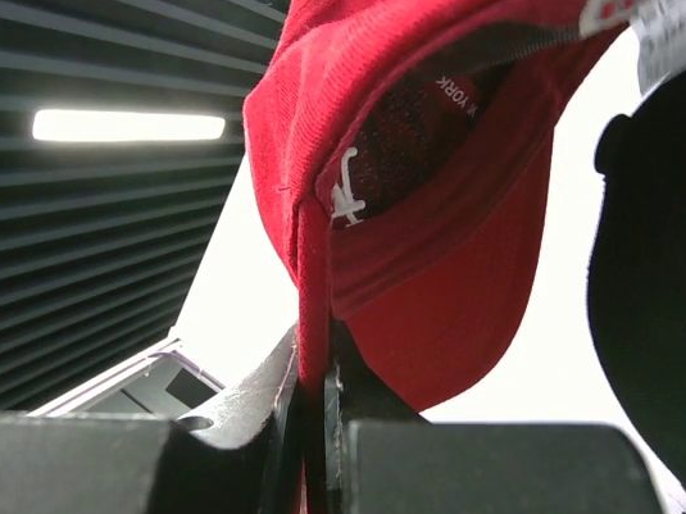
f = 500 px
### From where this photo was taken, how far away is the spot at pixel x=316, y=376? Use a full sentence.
From the viewpoint of this photo, the spot at pixel x=316, y=376 is 9.8cm away.

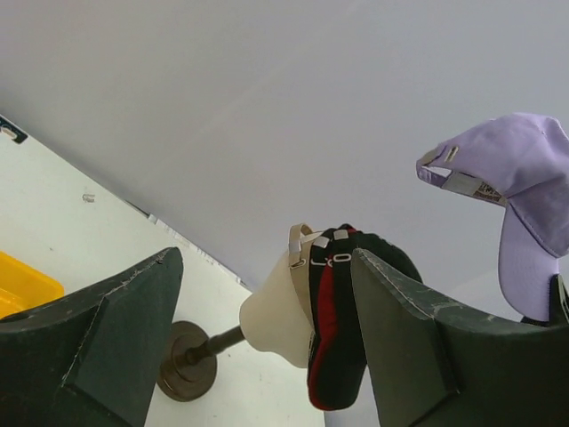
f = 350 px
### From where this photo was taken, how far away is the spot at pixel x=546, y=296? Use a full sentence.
From the viewpoint of this photo, the spot at pixel x=546, y=296 is 37.5cm away.

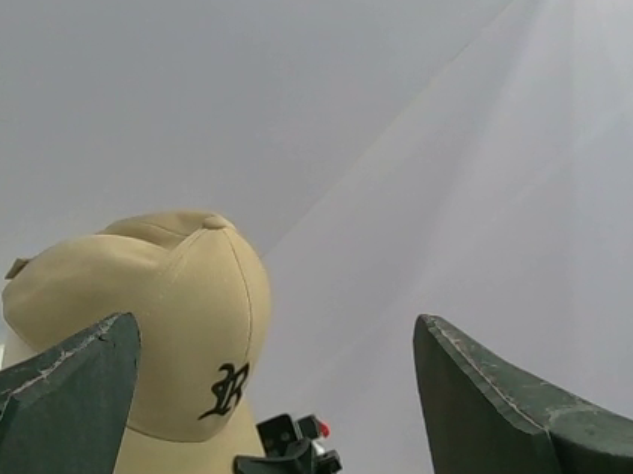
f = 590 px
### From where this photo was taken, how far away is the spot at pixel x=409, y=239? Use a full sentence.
From the viewpoint of this photo, the spot at pixel x=409, y=239 is 95.3cm away.

